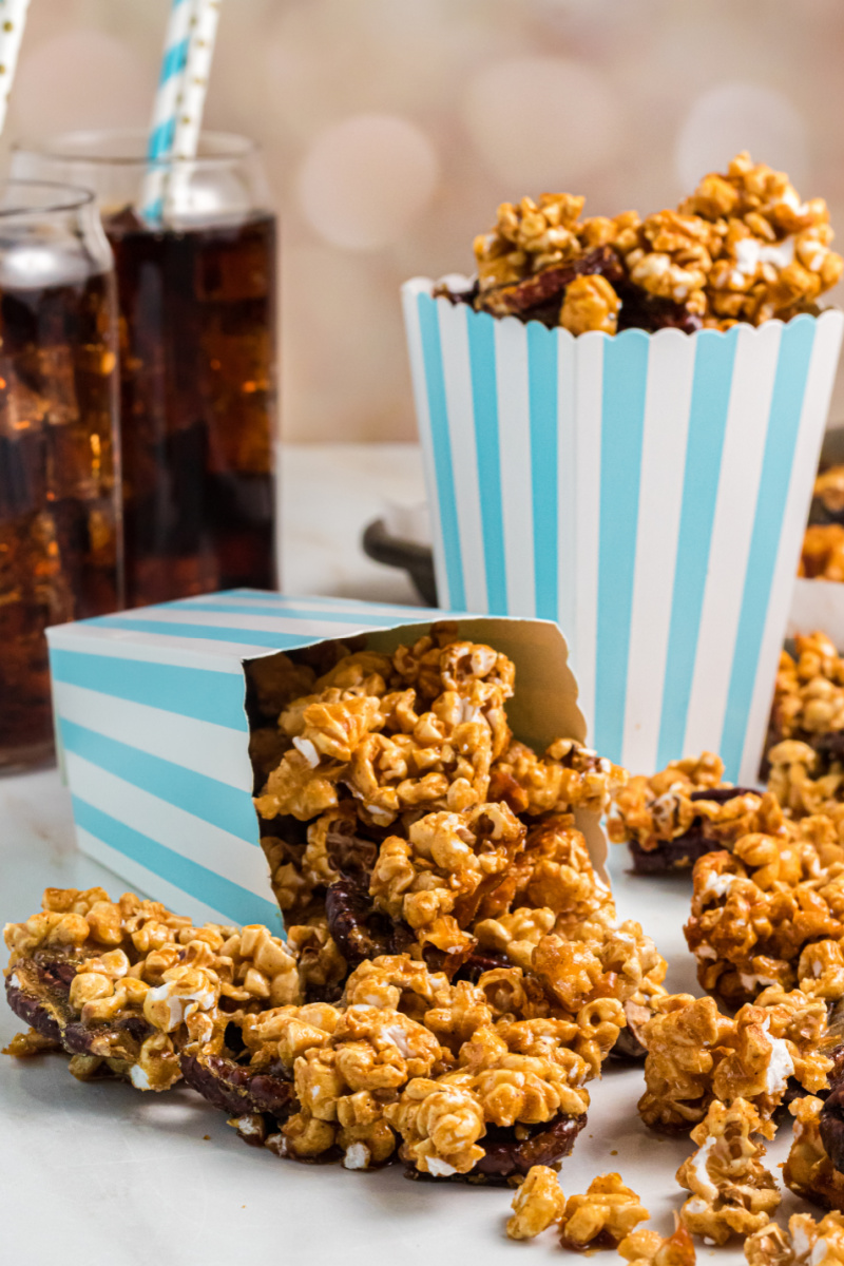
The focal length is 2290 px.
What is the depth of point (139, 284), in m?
0.596
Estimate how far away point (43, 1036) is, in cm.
45.3
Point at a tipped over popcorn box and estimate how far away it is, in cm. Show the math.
Location: (204, 723)
Edges: (63, 768), (564, 654)
Size in pixels = √((564 − 63)² + (768 − 654)²) = 514 px
Physical size ≈ 11.2 cm
Depth = focal length × physical size ÷ size in pixels = 2290 × 11.2 ÷ 514 = 49.9 cm
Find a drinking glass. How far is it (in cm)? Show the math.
Location: (188, 356)
Edges: (138, 132), (214, 588)
Size in pixels = √((214 − 138)² + (588 − 132)²) = 462 px
Physical size ≈ 12.3 cm
Depth = focal length × physical size ÷ size in pixels = 2290 × 12.3 ÷ 462 = 61.0 cm
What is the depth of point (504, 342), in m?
0.530
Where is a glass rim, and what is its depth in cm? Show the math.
Location: (118, 158)
Edges: (14, 146), (257, 151)
Size in pixels = √((257 − 14)² + (151 − 146)²) = 243 px
Physical size ≈ 6.7 cm
Depth = focal length × physical size ÷ size in pixels = 2290 × 6.7 ÷ 243 = 63.1 cm
